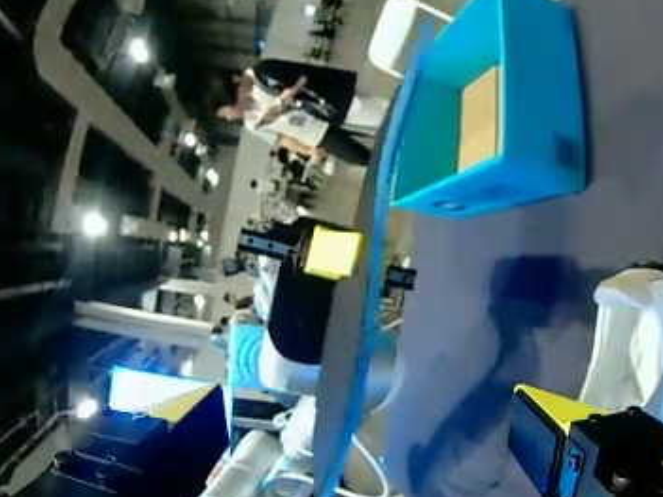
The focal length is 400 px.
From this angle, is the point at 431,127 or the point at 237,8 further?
the point at 237,8

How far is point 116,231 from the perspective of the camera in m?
6.674

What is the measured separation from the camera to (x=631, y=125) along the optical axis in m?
0.352

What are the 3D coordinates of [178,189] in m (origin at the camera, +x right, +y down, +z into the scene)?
(-2.928, -1.101, 7.140)

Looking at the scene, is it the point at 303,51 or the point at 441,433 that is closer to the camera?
the point at 441,433

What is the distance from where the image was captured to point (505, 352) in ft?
1.819

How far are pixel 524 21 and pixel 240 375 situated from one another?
330.8 centimetres

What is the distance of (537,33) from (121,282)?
302.09 inches

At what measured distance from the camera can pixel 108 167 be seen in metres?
6.210

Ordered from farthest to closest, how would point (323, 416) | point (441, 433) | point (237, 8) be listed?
point (237, 8) → point (441, 433) → point (323, 416)

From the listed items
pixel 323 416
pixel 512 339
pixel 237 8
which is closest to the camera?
pixel 323 416

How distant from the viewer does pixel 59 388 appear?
5.415 meters

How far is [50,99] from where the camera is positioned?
14.645ft

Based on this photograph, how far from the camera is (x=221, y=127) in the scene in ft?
23.608

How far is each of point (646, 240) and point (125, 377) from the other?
2084 mm

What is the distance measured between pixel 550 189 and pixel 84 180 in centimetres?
698.2

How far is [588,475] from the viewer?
0.060 m

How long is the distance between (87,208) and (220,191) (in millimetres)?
2536

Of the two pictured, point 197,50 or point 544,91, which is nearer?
point 544,91

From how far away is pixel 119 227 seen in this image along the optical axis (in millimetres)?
6683

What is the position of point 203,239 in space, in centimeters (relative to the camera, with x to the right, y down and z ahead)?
(-241.8, -17.5, 721.1)

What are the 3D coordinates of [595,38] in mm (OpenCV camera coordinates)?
(358, -294, 403)

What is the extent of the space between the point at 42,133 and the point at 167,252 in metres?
3.288
